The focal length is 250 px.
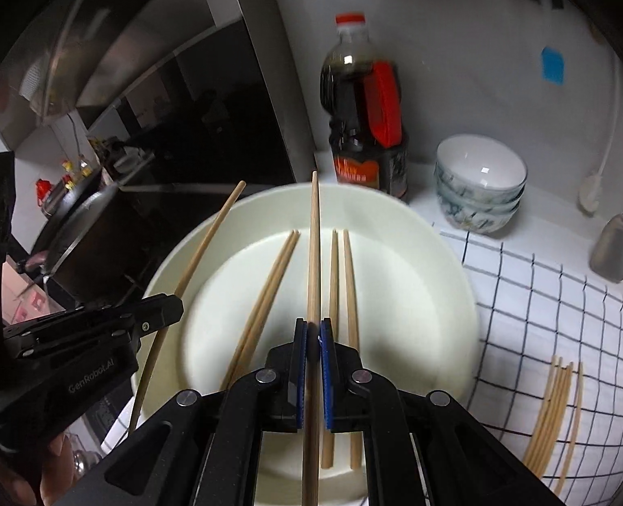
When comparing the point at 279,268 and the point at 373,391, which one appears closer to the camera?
the point at 373,391

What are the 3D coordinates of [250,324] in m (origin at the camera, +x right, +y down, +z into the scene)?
(-0.059, 0.067, 0.228)

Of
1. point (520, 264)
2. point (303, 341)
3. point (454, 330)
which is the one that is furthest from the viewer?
point (520, 264)

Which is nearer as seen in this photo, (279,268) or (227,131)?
(279,268)

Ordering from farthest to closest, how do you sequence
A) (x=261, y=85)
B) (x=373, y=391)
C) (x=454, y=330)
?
1. (x=261, y=85)
2. (x=454, y=330)
3. (x=373, y=391)

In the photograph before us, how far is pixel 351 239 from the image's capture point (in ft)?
0.903

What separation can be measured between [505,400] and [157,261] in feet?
1.497

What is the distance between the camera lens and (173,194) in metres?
0.542

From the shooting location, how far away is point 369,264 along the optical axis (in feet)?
0.819

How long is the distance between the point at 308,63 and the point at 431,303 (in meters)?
0.358

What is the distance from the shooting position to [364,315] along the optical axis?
0.216m

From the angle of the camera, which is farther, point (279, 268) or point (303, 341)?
point (279, 268)

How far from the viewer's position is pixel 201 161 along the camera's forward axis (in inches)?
17.42

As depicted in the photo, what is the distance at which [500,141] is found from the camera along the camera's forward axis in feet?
0.804

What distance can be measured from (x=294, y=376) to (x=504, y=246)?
11.43 inches

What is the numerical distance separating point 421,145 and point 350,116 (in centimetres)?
13.9

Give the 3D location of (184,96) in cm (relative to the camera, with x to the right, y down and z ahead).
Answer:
(-21.3, -27.0, 32.6)

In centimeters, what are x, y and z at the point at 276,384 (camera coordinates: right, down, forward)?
(-1.1, 4.2, 7.2)

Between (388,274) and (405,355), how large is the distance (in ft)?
0.270

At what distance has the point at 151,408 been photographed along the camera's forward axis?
0.473 ft

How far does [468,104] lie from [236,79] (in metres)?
0.309

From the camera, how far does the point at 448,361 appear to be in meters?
0.152

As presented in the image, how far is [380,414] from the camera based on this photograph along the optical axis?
0.058 meters
